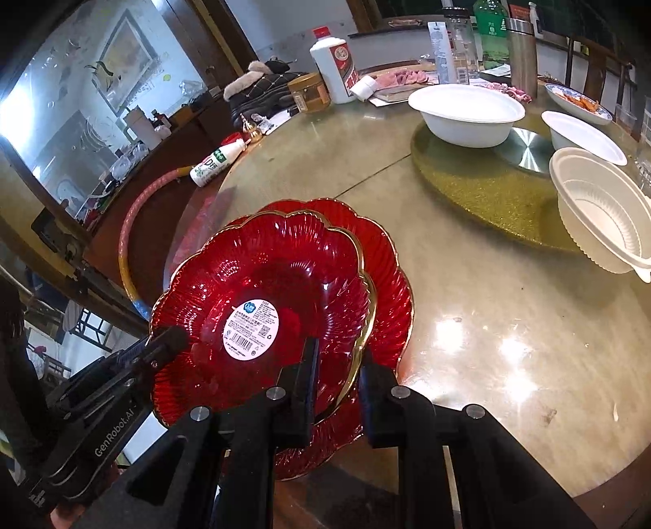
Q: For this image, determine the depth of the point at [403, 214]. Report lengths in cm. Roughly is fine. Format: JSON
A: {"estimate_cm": 26}
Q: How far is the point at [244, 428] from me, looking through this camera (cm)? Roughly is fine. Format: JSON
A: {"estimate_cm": 6}
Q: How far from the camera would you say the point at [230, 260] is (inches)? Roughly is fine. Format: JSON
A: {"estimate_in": 7}
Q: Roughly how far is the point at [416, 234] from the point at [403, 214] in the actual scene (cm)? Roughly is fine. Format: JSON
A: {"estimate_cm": 3}
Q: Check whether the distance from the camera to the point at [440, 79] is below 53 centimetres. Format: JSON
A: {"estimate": true}
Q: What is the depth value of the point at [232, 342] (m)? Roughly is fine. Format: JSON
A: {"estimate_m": 0.16}
